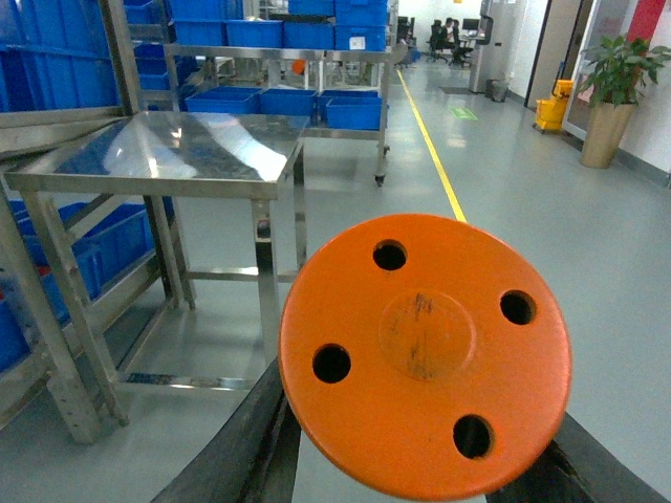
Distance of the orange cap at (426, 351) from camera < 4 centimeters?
no
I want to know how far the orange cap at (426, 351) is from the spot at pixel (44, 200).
about 1020 millimeters
